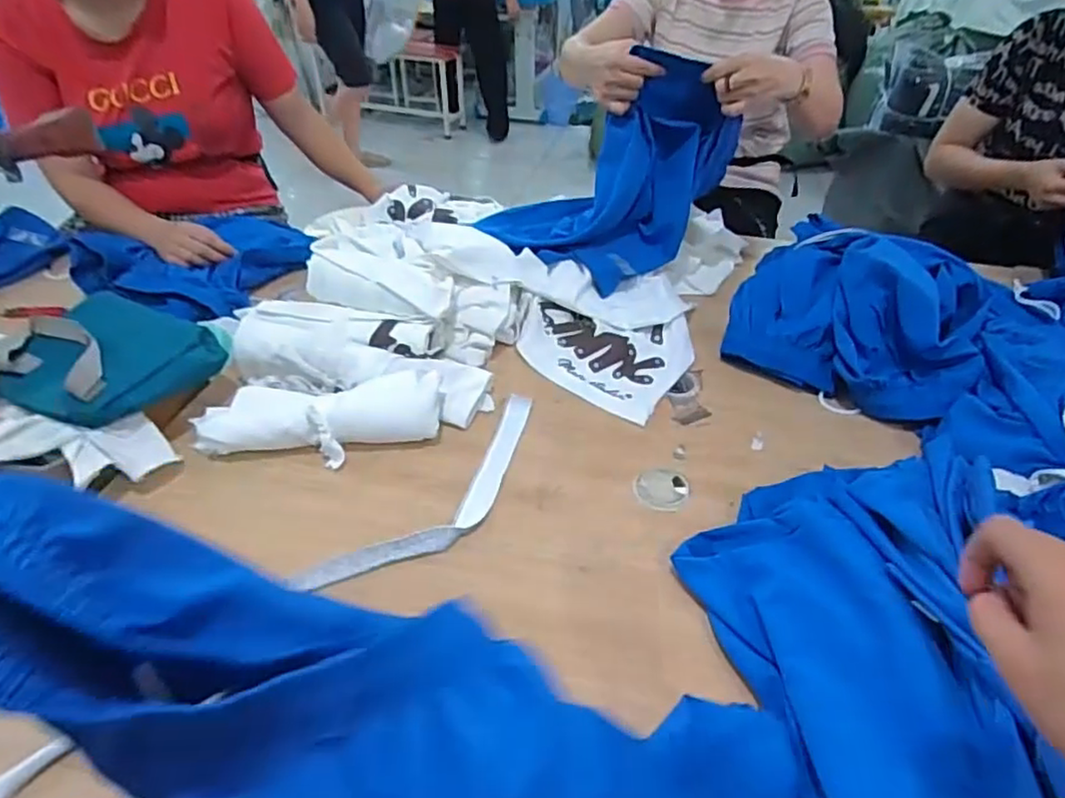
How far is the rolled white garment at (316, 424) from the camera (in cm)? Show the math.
Opposite edges: (196, 437), (440, 413)
Actual size: about 28.7 cm
Size in pixels = sqrt((440 - 196)^2 + (437 - 413)^2) = 245 px
Focal length: about 650 px
Depth = focal length * actual size / size in pixels = 650 * 28.7 / 245 = 76.1 cm
